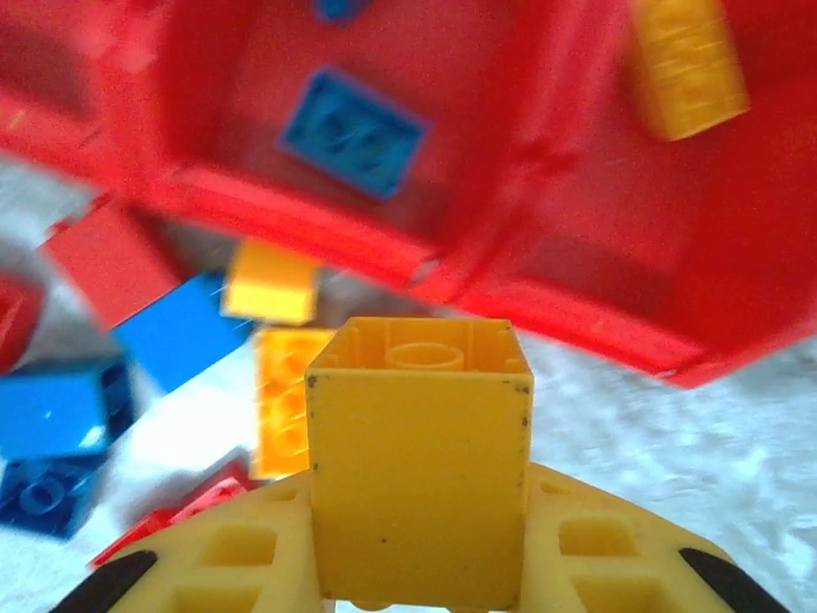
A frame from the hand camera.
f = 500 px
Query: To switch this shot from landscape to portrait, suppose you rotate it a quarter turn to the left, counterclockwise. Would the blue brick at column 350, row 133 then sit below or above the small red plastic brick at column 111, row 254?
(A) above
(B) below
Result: A
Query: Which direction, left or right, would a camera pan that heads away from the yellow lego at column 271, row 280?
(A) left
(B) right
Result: B
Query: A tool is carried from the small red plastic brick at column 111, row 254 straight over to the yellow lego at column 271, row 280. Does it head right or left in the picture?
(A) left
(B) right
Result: B
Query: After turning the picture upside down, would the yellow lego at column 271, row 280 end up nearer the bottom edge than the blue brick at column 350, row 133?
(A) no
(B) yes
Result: A
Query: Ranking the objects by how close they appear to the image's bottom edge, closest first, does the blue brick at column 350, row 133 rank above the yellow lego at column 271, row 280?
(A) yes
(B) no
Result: B
